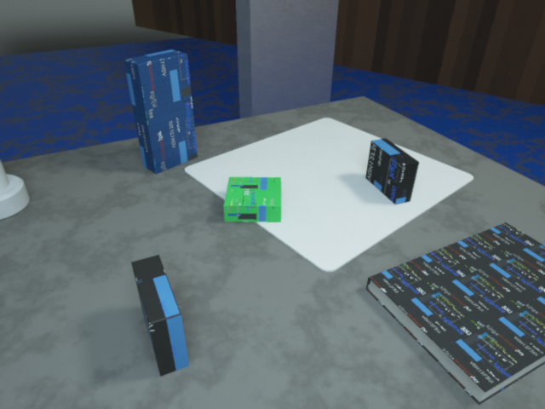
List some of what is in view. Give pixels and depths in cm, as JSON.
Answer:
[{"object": "book", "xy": [473, 307], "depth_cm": 43.9}, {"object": "box", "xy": [253, 199], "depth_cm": 58.5}]

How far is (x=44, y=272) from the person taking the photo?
1.658 feet

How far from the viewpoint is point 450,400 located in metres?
0.374

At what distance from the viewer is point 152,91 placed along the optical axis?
0.638m

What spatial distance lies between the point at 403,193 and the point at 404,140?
24.1cm

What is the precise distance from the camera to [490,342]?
0.401 m

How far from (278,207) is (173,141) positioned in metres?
0.241

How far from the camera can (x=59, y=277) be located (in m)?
0.498

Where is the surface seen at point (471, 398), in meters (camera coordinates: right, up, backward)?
(0.177, -0.173, -0.375)

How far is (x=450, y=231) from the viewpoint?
580 mm

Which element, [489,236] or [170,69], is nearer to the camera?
[489,236]

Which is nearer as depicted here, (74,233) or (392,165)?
(74,233)

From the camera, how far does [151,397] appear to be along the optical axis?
37.3 cm

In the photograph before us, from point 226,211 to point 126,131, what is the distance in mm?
2334

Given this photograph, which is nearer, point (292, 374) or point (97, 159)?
point (292, 374)

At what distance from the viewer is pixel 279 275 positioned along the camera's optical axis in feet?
1.653

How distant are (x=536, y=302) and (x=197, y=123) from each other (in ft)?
8.418

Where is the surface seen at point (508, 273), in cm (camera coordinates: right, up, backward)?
(27.0, -7.9, -48.1)
